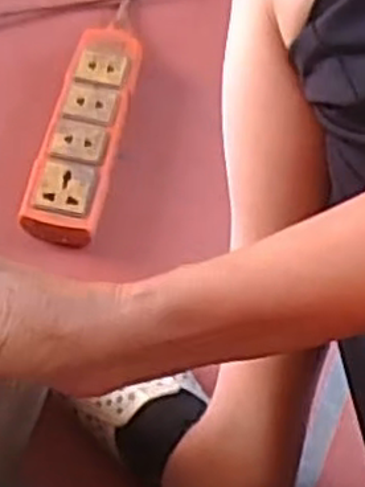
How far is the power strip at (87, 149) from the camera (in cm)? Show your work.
Edges: (116, 23), (51, 243)
Real size ~ 19.5 cm
Apparent size = sqrt((116 - 51)**2 + (243 - 23)**2) = 229 px
Focal length ~ 880 px
Distance = focal length * real size / apparent size = 880 * 19.5 / 229 = 74.9 cm
